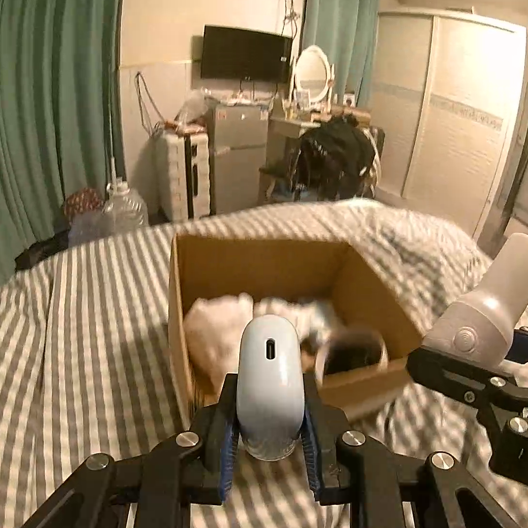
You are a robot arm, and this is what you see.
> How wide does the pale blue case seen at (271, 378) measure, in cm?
2.1 centimeters.
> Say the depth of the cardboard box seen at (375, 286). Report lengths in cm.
32.0 centimeters.
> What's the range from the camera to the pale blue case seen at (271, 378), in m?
0.089 meters.
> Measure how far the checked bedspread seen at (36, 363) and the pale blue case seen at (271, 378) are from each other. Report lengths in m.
0.308 meters.
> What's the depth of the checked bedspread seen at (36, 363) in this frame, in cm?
25.3 centimeters.
